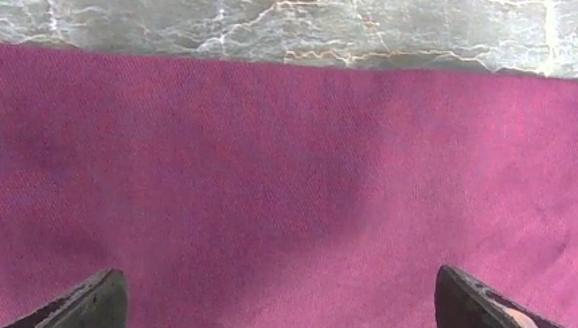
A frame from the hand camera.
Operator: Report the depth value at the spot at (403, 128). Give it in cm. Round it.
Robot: ~17 centimetres.
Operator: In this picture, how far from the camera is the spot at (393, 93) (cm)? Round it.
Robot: ~17 centimetres.
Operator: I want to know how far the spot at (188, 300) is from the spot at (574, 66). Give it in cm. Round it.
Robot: ~14 centimetres.
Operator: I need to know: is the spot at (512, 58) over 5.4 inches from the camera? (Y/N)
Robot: Y.
